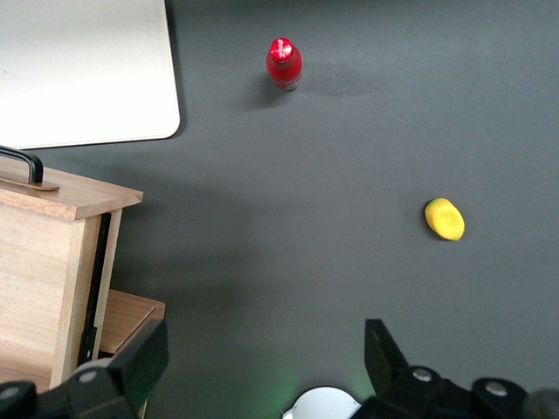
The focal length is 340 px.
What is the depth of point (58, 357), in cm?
40.2
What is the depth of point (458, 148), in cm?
60.6
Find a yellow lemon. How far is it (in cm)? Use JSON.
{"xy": [443, 216], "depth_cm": 59.2}
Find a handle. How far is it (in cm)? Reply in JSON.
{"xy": [33, 161], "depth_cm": 37.2}
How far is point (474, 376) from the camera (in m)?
0.700
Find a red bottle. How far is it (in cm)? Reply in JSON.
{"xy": [284, 60], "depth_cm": 41.5}
